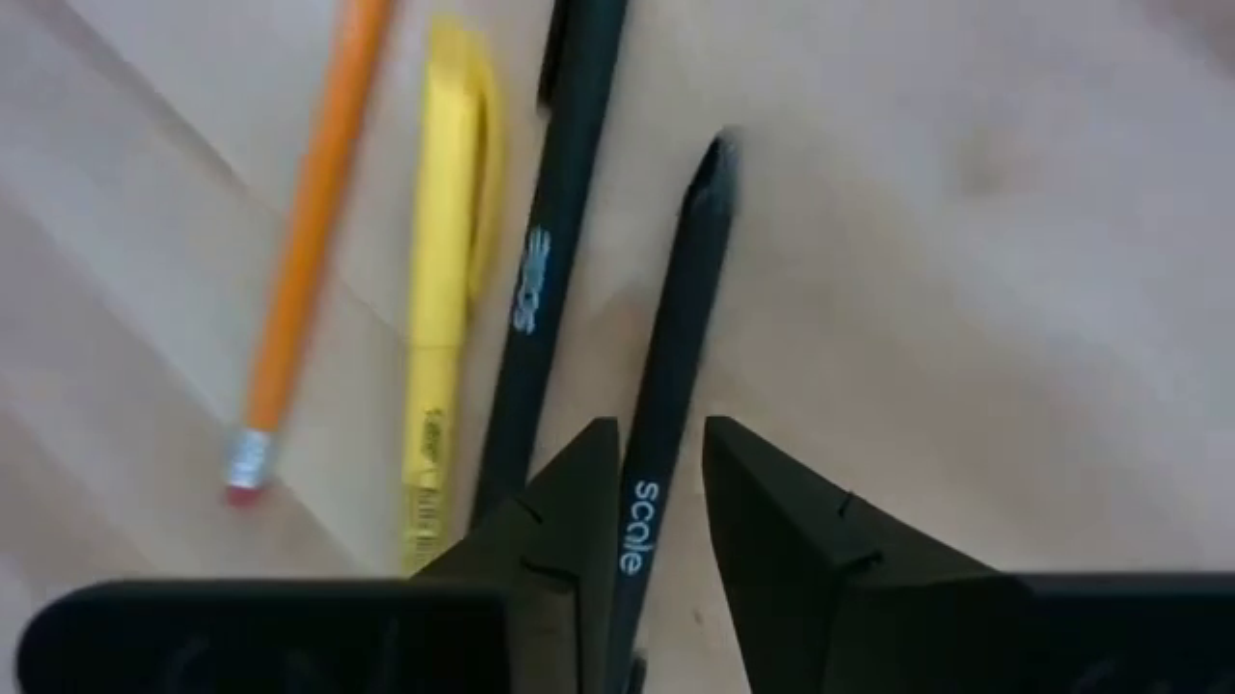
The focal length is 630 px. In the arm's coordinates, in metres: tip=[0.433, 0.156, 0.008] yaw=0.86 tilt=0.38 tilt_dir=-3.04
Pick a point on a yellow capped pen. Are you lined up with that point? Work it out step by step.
Yellow capped pen: pixel (448, 347)
Spot straight below the gripper: (679, 442)
Offset right in the picture: about -0.044 m
Offset up in the picture: about 0.016 m
Picture right, in the arm's axes = (cos(yaw), sin(yaw)) = (cos(0.86), sin(0.86)) = (0.652, 0.758)
Picture up, in the arm's axes = (-sin(yaw), cos(yaw)) = (-0.758, 0.652)
Move = offset right * picture right + offset up * picture up = -0.044 * (0.652, 0.758) + 0.016 * (-0.758, 0.652) = (-0.041, -0.023) m
Goal = tip + move = (0.433, 0.156) + (-0.041, -0.023) = (0.392, 0.133) m
Distance to move = sqrt((-0.041)^2 + (-0.023)^2) = 0.047 m
Lined up (within 0.02 m)? 0.047 >= 0.02, so no
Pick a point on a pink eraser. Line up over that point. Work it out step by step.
Pink eraser: pixel (244, 494)
Spot straight below the gripper: (679, 442)
Offset right in the picture: about -0.099 m
Offset up in the picture: about -0.020 m
Picture right, in the arm's axes = (cos(yaw), sin(yaw)) = (cos(0.86), sin(0.86)) = (0.652, 0.758)
Picture up, in the arm's axes = (-sin(yaw), cos(yaw)) = (-0.758, 0.652)
Move = offset right * picture right + offset up * picture up = -0.099 * (0.652, 0.758) + (-0.020) * (-0.758, 0.652) = (-0.049, -0.088) m
Goal = tip + move = (0.433, 0.156) + (-0.049, -0.088) = (0.384, 0.068) m
Distance to move = sqrt((-0.049)^2 + (-0.088)^2) = 0.101 m
Lined up before the move (within 0.02 m)? 0.101 >= 0.02, so no
